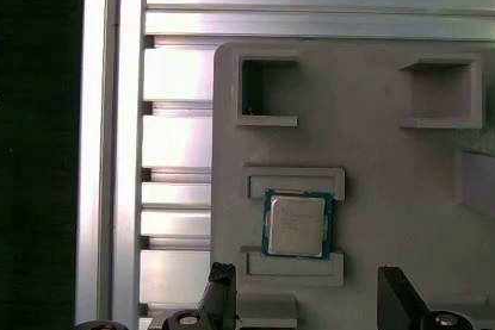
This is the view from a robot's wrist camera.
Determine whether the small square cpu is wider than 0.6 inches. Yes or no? Yes
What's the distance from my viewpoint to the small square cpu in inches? 10.2
